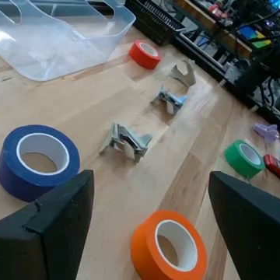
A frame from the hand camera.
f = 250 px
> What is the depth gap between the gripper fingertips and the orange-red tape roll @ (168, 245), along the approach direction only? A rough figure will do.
9 centimeters.
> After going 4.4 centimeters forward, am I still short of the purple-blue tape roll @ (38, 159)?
Yes.
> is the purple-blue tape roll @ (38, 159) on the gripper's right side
No.
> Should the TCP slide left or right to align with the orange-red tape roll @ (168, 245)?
Right.
